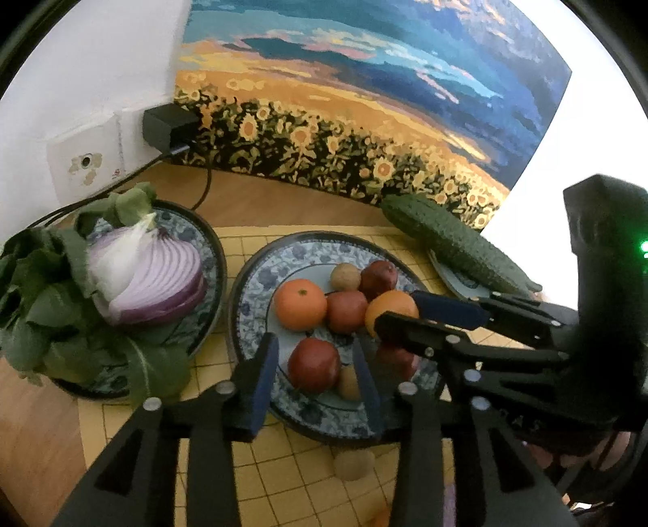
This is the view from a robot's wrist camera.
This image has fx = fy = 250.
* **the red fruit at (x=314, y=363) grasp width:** 3.0 cm
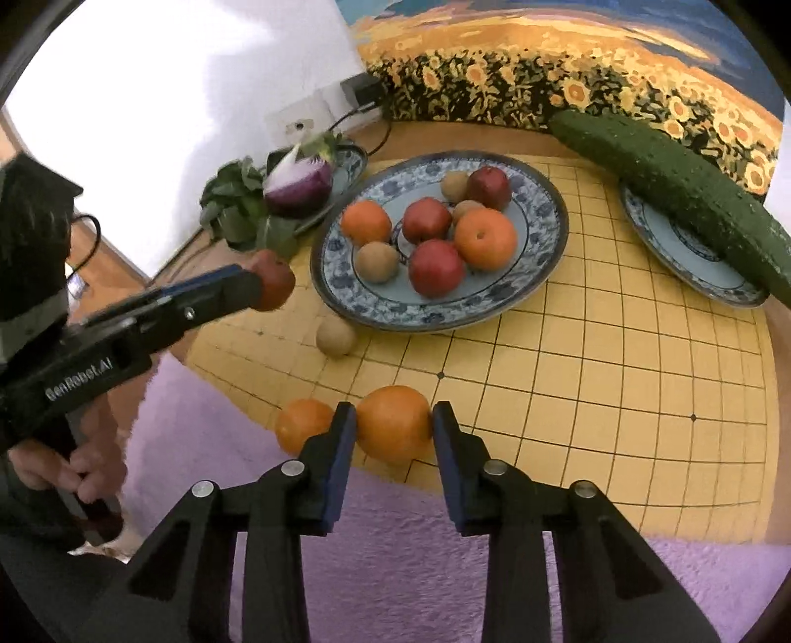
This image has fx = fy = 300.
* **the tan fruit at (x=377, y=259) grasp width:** 2.8 cm
